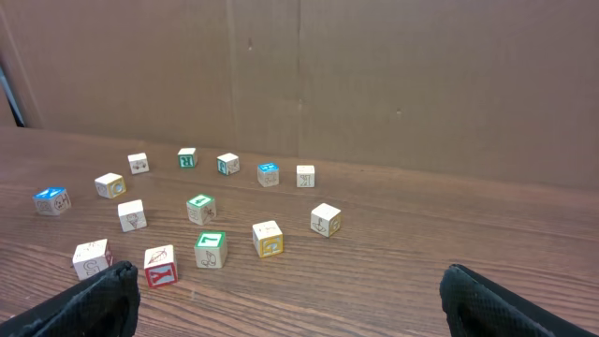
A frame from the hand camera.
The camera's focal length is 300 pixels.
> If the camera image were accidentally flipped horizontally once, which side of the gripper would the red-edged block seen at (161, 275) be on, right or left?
Right
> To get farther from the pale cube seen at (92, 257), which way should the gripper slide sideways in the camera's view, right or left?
Right
